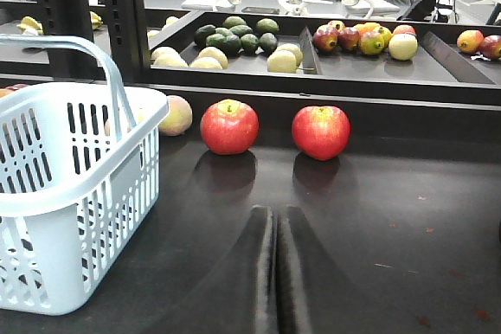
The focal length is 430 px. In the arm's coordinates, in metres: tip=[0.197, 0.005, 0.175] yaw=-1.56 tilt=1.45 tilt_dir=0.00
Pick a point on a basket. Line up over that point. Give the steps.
Basket: at (80, 187)
Spot straight below the gripper: below the picture
Offset right in the picture ≈ -0.151 m
Offset up in the picture ≈ 0.204 m
Picture right, in the arm's axes = (cos(yaw), sin(yaw)) = (cos(-1.56), sin(-1.56)) = (0.011, -1.000)
Picture up, in the arm's axes = (-sin(yaw), cos(yaw)) = (1.000, 0.011)
Move = offset right × picture right + offset up × picture up = -0.151 × (0.011, -1.000) + 0.204 × (1.000, 0.011) = (0.202, 0.153) m
Target = tip + move = (0.197, 0.005) + (0.202, 0.153) = (0.399, 0.158) m
Distance to move = √(0.202² + 0.153²) = 0.253 m
Lined up before moving (within 0.02 m)? 0.253 ≥ 0.02, so no
